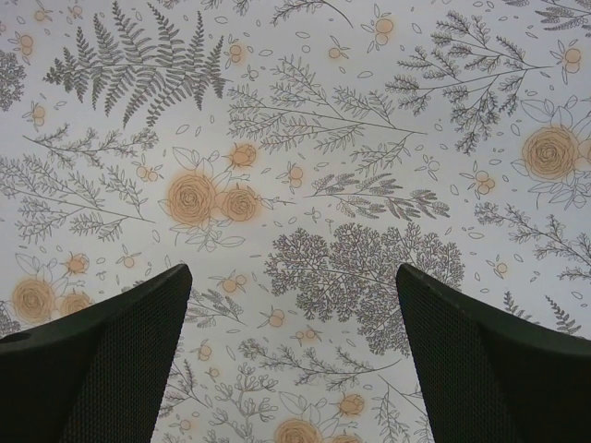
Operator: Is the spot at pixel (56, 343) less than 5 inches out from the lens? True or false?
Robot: true
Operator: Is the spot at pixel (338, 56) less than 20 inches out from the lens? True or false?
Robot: true
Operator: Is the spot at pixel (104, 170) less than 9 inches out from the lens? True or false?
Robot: false
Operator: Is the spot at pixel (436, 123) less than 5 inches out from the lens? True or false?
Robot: false
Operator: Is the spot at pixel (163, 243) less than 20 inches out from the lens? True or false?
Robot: true
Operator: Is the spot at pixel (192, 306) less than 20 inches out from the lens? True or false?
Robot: true
